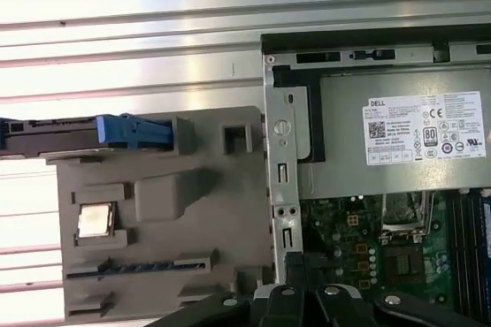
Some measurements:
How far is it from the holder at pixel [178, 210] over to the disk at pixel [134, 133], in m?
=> 0.064 m.
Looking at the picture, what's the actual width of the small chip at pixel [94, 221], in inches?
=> 1.5 in.
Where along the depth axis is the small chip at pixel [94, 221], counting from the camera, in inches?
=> 14.0 in.
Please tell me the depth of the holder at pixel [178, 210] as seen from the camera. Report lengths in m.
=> 0.232 m.
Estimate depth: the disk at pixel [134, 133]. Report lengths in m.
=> 0.246 m.
